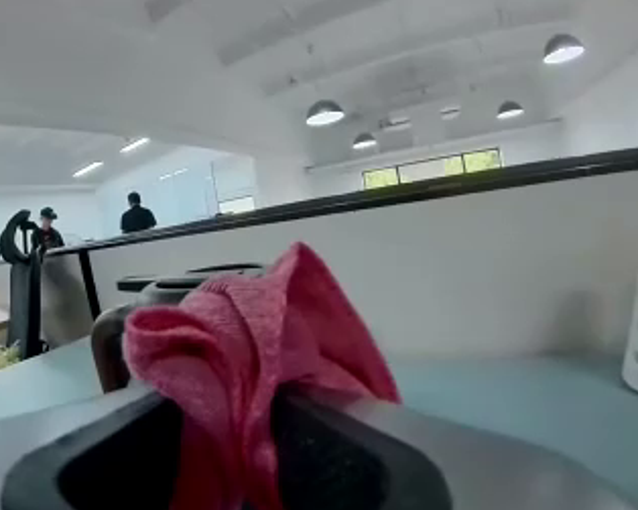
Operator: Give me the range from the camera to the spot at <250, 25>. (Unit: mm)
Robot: 3472 mm.
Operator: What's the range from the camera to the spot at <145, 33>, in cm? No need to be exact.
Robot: 263 cm.
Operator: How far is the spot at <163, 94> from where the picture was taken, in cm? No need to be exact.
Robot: 305 cm.
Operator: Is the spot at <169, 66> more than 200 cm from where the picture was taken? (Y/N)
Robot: Y.
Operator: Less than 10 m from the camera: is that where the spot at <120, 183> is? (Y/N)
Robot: Y.
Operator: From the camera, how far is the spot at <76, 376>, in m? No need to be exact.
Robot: 0.46 m.
